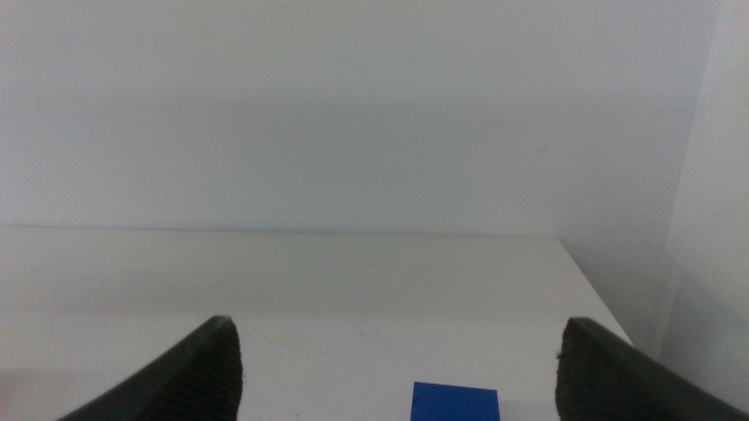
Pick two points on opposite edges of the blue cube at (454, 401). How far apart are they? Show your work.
Actual size ≈ 5.2 cm
Endpoints: (412, 401), (497, 401)
Size in pixels = 497 - 412 = 85 px
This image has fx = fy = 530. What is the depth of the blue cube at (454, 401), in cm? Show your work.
Depth = focal length × actual size / size in pixels = 530 × 5.2 / 85 = 32.4 cm
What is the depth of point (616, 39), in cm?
57.6
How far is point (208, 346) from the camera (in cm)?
9.9
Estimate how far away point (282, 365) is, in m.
0.42
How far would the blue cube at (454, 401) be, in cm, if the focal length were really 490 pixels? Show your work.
Depth = focal length × actual size / size in pixels = 490 × 5.2 / 85 = 30.0 cm
